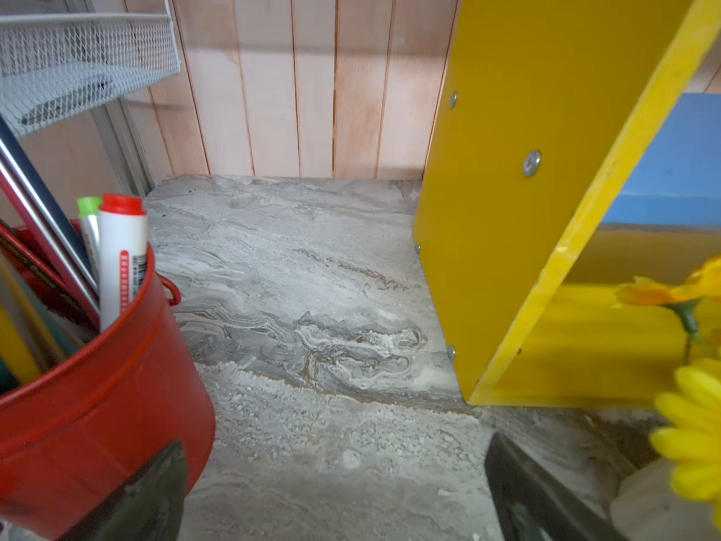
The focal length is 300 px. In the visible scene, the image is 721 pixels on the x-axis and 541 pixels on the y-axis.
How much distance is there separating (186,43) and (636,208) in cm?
45.9

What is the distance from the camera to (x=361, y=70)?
388mm

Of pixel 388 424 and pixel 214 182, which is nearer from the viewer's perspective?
pixel 388 424

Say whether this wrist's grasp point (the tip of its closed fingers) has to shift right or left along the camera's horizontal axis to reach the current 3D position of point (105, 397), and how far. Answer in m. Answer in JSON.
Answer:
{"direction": "left", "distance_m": 0.077}

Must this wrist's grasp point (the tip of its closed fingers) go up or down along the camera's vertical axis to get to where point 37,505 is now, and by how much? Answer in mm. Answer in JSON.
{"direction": "down", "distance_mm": 25}

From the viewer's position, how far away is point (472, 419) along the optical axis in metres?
0.199

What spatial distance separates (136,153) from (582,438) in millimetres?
553

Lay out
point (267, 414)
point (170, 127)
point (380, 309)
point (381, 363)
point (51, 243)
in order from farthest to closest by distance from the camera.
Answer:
point (170, 127), point (380, 309), point (381, 363), point (267, 414), point (51, 243)

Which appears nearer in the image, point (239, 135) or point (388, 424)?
point (388, 424)

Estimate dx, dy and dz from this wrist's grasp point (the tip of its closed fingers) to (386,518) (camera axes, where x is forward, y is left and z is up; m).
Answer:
(0.061, -0.021, -0.067)

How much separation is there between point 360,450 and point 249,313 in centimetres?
13.4

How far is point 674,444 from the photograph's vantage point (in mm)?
82

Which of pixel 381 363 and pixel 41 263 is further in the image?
pixel 381 363

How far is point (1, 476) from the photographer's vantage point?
0.080 m

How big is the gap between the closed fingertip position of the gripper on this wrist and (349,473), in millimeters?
92

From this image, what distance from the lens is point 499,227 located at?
17.5 cm

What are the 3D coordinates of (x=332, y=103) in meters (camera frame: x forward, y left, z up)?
(0.406, 0.039, 0.208)

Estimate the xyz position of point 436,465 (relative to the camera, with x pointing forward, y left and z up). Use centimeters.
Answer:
(17.6, -4.3, -10.5)

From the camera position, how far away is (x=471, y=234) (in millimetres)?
208

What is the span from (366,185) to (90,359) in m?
0.402

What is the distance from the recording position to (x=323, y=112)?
41.2 cm

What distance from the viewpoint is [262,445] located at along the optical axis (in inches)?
6.83

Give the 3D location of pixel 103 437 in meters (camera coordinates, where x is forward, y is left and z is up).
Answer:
(0.097, 0.090, -0.054)

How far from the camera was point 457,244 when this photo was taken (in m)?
0.228

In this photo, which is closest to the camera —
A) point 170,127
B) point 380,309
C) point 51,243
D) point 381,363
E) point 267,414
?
point 51,243

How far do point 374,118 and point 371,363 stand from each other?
32.5 cm

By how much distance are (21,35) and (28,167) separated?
106mm
